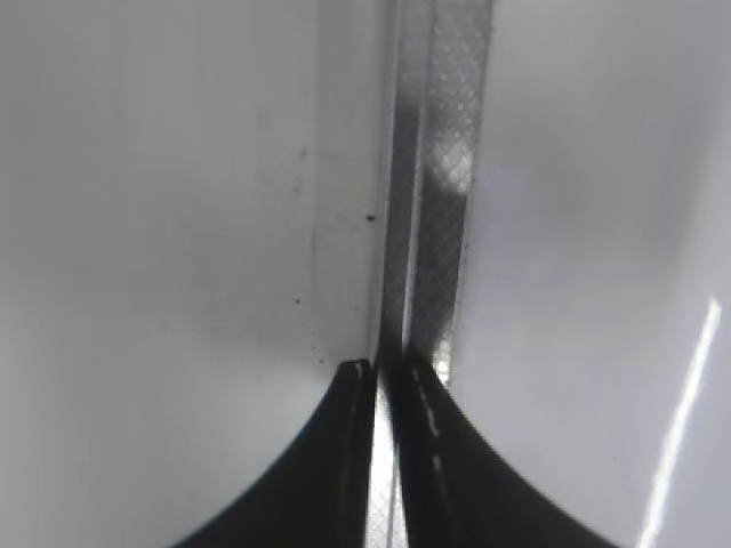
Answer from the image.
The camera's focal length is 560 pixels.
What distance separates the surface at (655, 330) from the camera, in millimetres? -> I'd estimate 119 mm.
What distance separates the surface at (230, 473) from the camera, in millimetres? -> I'd estimate 131 mm.
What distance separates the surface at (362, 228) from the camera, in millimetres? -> I'd estimate 110 mm.
